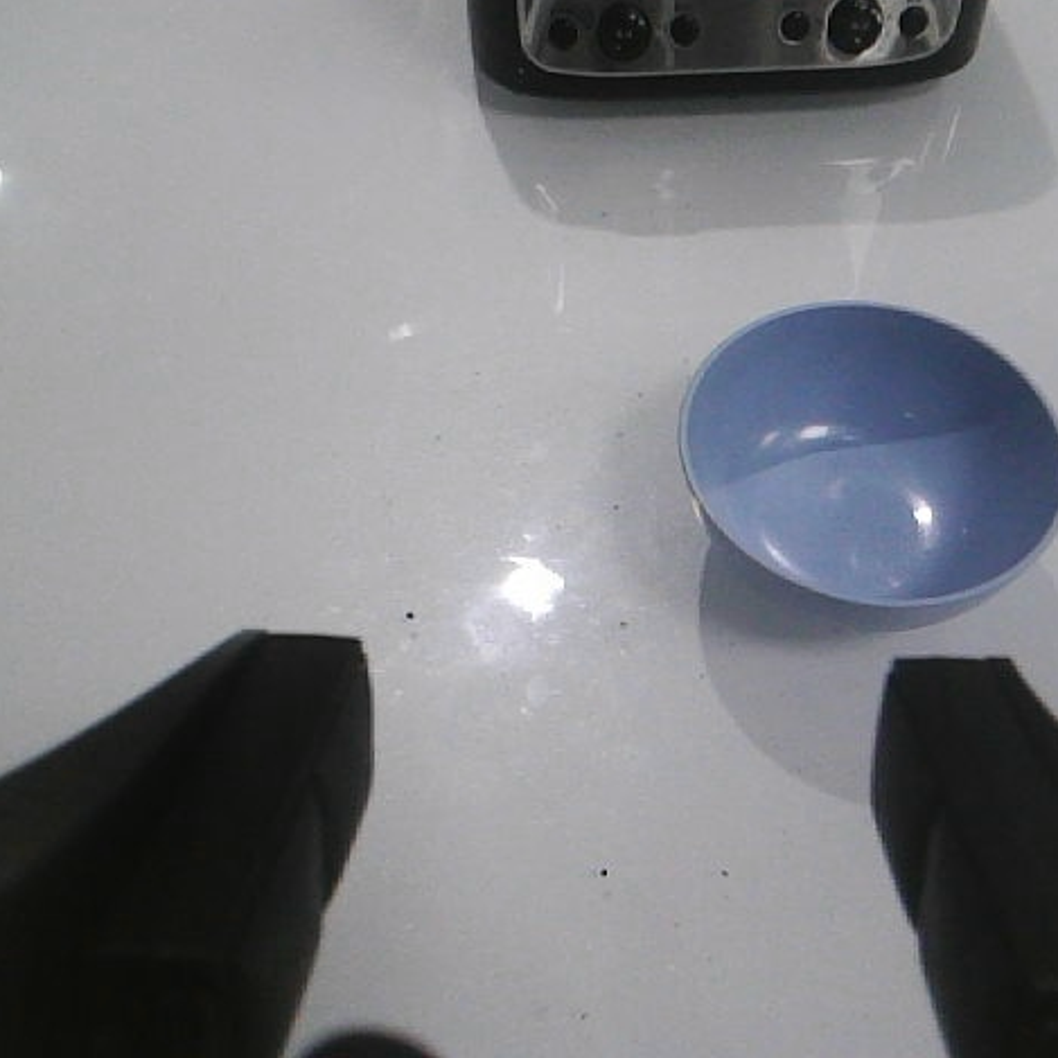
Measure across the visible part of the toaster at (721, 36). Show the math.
Actual size ~ 25.8 cm
Edge pixels: (472, 36), (977, 36)
Apparent size = 977 - 472 = 505 px
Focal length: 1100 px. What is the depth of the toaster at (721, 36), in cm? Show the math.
Depth = focal length * actual size / apparent size = 1100 * 25.8 / 505 = 56.2 cm
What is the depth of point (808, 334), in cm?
42.9
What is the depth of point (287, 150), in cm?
57.0
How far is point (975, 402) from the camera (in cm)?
42.4
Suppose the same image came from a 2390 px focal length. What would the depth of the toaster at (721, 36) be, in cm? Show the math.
Depth = focal length * actual size / apparent size = 2390 * 25.8 / 505 = 122.1 cm
